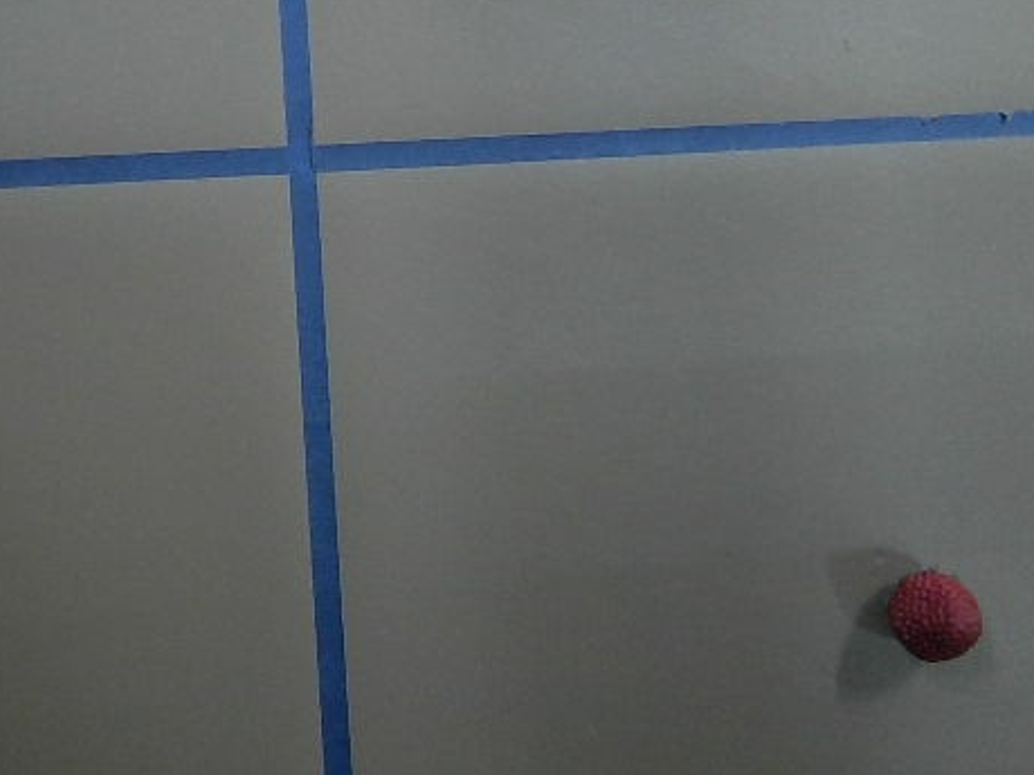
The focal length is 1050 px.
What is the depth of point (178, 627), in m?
0.369
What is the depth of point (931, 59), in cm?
39.2
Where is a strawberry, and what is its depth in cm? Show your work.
Pixel: (933, 616)
Edges: (904, 645), (963, 587)
Size in the image = √((963 - 904)² + (645 - 587)²) = 83 px
Actual size ≈ 2.9 cm
Distance from the camera = focal length × actual size / size in the image = 1050 × 2.9 / 83 = 36.7 cm
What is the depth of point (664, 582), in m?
0.381
